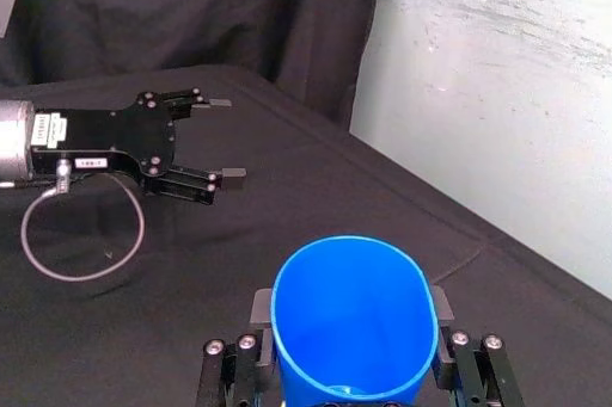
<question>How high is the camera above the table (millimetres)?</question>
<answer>297</answer>
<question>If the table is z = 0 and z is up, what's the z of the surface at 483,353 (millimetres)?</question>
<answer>185</answer>
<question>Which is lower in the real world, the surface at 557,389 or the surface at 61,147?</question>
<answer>surface at 557,389</answer>
